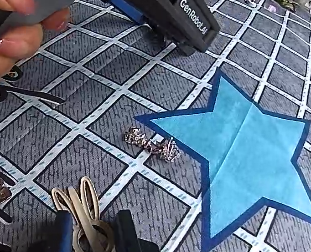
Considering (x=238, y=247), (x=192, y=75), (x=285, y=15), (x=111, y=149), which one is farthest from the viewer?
(x=285, y=15)

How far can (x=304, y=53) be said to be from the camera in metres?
0.269

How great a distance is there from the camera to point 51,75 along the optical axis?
0.183 metres

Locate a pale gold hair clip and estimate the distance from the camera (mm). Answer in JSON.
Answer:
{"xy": [92, 236], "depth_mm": 117}

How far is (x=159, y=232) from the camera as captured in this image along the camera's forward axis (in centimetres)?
12.7

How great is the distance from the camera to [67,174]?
138 millimetres

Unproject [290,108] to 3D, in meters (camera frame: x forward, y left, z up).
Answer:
(0.205, -0.108, 0.015)

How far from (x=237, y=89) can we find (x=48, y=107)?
135mm

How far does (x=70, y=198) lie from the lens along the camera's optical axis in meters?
0.127

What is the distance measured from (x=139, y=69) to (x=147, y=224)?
11.3 cm

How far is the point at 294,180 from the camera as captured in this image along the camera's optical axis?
16.1 cm

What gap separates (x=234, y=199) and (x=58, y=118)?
0.363 feet

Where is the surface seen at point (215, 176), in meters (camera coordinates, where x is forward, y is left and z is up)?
(0.153, -0.034, -0.027)

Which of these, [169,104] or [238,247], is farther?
[169,104]

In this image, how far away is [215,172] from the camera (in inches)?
6.08

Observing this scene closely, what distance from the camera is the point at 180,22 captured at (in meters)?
0.121

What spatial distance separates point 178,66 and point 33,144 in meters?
0.119

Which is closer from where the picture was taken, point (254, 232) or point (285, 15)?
point (254, 232)
